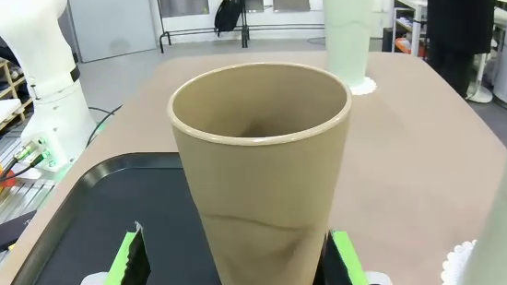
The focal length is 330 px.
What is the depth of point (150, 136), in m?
0.452
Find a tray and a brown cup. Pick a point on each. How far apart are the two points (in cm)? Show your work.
Tray: at (82, 234), depth ≈ 30.1 cm
Brown cup: at (258, 184), depth ≈ 13.0 cm
Gap across the image ≈ 17.3 cm
Depth gap = 30.1 - 13.0 = 17.1 cm
Distance = √(gap across the image² + depth gap²) = √(17.3² + 17.1²) = 24.3 cm
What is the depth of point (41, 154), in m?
0.622
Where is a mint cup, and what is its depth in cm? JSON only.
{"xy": [501, 258], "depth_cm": 15.5}
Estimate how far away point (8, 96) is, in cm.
255.7
